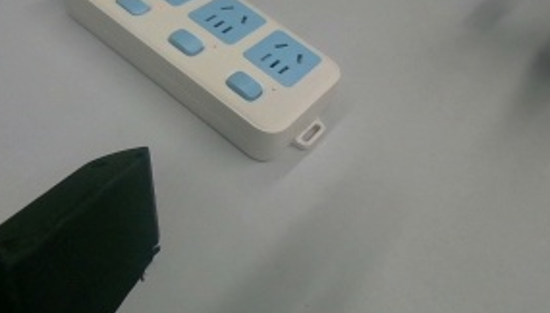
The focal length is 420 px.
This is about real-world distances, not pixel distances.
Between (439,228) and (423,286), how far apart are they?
36mm

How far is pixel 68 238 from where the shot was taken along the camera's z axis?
0.066 metres

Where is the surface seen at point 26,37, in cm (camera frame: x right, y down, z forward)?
(-14.2, -6.9, 25.2)

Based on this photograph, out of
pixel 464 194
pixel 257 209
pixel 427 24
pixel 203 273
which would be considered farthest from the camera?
pixel 427 24

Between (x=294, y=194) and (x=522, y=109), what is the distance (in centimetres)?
19.3

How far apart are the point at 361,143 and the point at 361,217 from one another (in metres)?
0.049

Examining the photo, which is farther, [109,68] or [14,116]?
[109,68]

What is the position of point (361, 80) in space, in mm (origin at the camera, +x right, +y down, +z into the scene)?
(60, -52, 280)

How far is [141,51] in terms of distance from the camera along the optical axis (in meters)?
0.235

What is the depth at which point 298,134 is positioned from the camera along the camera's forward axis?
23.4 cm

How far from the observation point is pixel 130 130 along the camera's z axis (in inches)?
9.05

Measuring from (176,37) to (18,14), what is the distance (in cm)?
10.7

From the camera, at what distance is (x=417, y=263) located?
0.213 metres

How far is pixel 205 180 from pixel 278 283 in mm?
64

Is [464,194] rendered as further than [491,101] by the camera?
No

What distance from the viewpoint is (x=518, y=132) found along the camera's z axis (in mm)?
277

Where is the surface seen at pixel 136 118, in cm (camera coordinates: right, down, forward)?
(-7.4, -2.1, 23.4)

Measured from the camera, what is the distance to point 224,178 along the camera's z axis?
0.731 ft

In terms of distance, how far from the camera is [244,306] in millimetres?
191

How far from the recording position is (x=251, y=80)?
0.221 meters

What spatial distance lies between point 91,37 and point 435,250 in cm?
23.3

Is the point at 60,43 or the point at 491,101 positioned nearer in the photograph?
the point at 60,43

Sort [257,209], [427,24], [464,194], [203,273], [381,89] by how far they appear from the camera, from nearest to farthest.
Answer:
[203,273] < [257,209] < [464,194] < [381,89] < [427,24]
